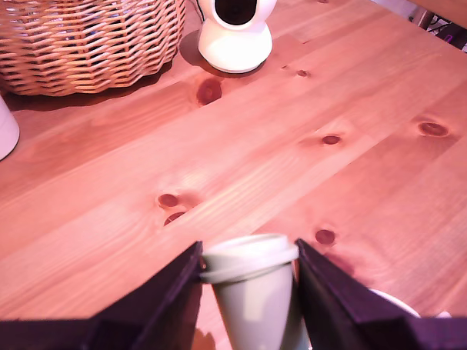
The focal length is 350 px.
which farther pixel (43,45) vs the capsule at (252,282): pixel (43,45)
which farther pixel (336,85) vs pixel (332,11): pixel (332,11)
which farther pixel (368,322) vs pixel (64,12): pixel (64,12)
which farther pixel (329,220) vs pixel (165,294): pixel (329,220)
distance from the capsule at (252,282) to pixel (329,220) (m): 0.18
